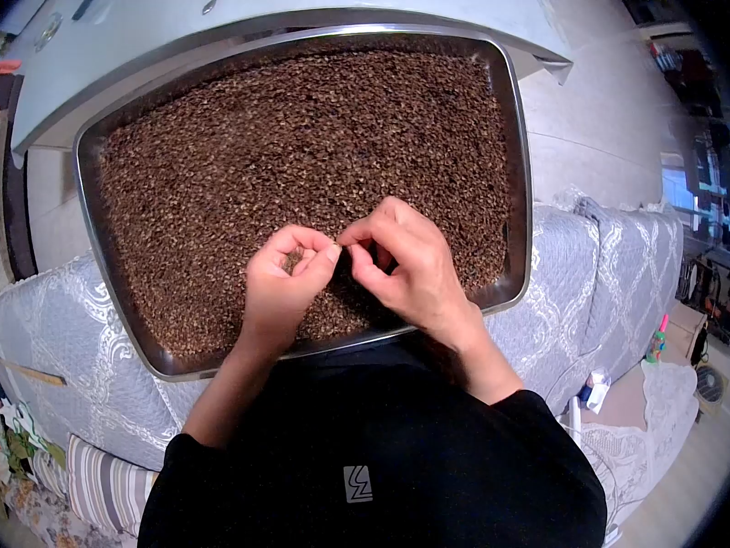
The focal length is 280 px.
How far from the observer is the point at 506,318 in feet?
1.704

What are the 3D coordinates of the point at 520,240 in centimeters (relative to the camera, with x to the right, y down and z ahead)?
(22.7, -4.9, 36.3)

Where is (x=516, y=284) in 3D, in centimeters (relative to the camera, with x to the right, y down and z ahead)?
(22.9, 1.4, 38.0)

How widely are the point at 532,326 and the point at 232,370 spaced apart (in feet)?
1.886

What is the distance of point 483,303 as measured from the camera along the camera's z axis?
0.416 metres

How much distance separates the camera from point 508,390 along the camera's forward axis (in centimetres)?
30.6

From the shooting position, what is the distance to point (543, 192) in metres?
0.883

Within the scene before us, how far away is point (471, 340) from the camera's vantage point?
250mm

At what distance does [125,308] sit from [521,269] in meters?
0.591

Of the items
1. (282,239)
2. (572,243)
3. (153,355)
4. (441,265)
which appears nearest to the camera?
(441,265)

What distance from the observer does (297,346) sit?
358 mm

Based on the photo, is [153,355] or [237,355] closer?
[237,355]

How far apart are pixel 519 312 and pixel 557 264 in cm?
13.7

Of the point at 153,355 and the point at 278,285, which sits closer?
the point at 278,285

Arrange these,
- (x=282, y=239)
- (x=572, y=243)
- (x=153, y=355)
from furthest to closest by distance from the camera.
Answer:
(x=572, y=243) → (x=153, y=355) → (x=282, y=239)

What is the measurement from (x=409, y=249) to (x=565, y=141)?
1180mm

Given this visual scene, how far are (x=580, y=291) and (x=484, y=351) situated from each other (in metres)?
0.483

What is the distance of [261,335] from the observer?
229 mm

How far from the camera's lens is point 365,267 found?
0.246 m

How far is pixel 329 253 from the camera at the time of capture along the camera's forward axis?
0.242 m

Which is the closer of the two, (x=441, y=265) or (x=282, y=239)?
(x=441, y=265)

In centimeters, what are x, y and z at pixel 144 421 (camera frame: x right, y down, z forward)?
(-49.2, 33.4, 42.1)

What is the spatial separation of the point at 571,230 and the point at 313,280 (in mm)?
595
